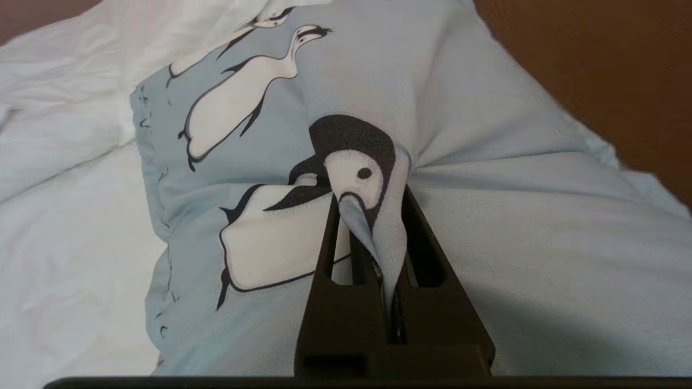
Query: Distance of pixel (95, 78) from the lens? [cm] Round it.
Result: 101 cm.
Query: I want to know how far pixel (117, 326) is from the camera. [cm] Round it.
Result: 65 cm.
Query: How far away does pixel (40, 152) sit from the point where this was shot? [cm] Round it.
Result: 89 cm.
